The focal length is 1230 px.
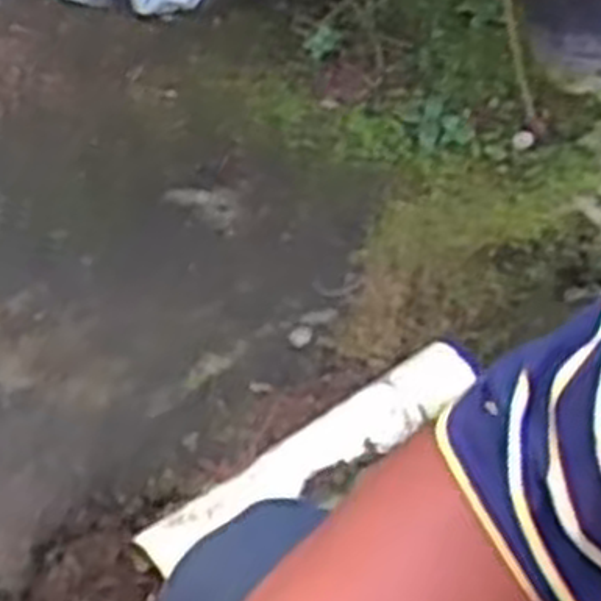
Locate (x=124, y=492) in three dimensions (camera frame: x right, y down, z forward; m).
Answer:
(-0.172, 0.187, 1.216)

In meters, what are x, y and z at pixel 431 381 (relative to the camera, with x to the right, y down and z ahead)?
(0.135, 0.083, 1.283)

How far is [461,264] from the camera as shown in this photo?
1409 millimetres

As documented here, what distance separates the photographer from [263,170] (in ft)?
5.151

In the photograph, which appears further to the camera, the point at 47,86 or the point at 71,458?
the point at 47,86

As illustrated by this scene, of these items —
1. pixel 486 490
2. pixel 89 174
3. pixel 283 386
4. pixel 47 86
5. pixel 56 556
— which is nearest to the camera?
pixel 486 490

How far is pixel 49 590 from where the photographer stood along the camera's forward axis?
1140 millimetres

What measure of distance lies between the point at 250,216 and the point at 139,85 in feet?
1.053

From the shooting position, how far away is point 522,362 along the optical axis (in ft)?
1.445

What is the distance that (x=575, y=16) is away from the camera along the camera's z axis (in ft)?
4.240

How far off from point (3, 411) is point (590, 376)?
0.894 m

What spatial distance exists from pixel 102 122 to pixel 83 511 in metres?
0.699

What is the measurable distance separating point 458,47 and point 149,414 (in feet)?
2.665

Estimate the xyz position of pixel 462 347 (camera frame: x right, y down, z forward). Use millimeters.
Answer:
(175, 50, 1343)

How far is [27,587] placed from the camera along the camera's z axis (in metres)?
1.129

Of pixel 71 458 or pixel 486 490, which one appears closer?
pixel 486 490

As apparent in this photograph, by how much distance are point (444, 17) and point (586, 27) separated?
21.57 inches

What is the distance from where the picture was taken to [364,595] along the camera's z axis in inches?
16.11

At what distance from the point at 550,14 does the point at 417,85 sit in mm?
394

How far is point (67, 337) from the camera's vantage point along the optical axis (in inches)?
51.36

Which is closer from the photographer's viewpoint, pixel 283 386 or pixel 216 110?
pixel 283 386

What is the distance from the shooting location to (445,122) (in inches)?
63.16

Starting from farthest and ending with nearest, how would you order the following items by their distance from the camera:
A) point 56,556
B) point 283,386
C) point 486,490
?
point 283,386, point 56,556, point 486,490
